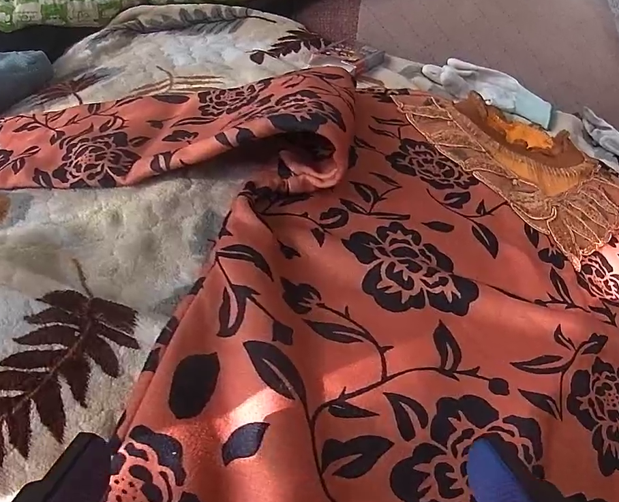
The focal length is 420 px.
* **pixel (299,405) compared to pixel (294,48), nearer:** pixel (299,405)
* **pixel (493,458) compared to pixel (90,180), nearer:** pixel (493,458)
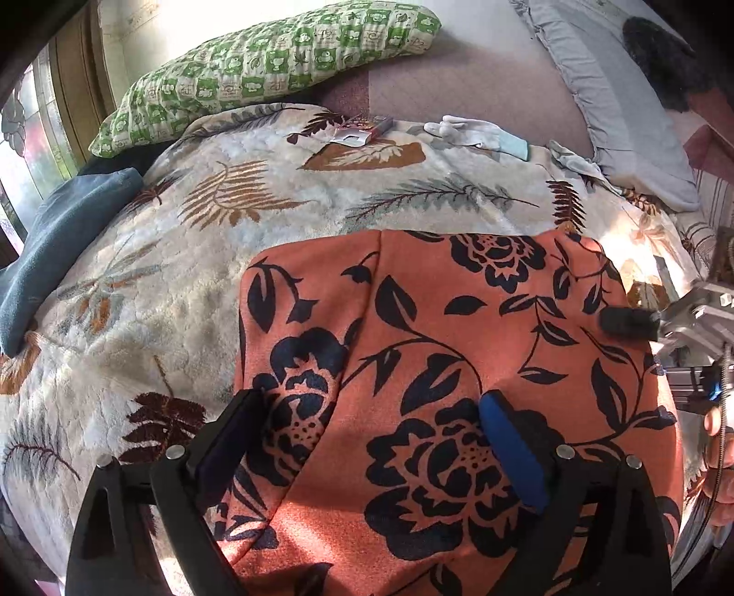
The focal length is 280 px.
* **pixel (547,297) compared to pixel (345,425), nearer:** pixel (345,425)
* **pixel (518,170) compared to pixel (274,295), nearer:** pixel (274,295)
